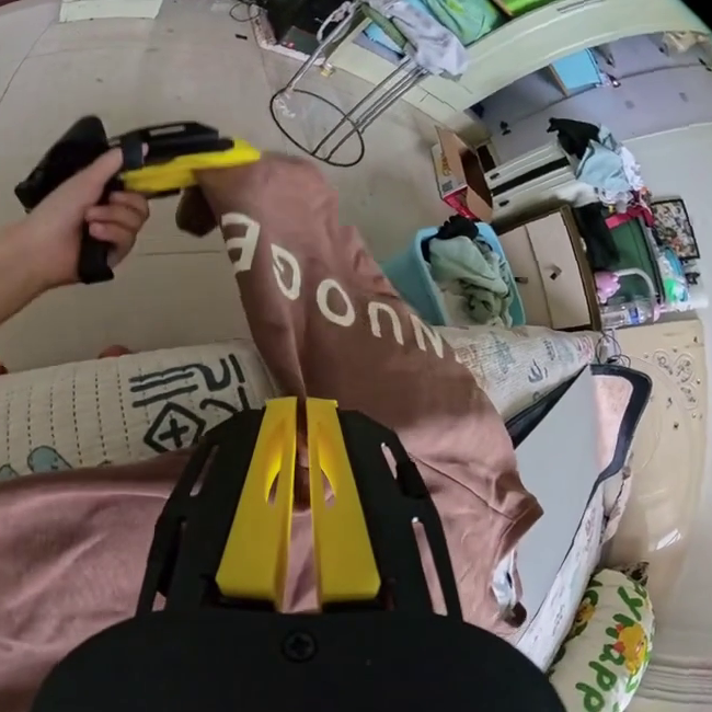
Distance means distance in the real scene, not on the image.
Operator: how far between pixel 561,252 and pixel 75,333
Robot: Roughly 187.6cm
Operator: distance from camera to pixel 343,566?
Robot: Roughly 5.7cm
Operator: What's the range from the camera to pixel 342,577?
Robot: Roughly 5.5cm
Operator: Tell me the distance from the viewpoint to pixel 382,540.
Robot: Roughly 6.4cm
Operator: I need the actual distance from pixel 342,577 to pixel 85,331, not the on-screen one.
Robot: Roughly 81.9cm
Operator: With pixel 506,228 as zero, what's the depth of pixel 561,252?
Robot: Roughly -24.6cm
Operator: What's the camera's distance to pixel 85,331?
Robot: Roughly 55.9cm
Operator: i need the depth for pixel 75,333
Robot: Roughly 54.2cm
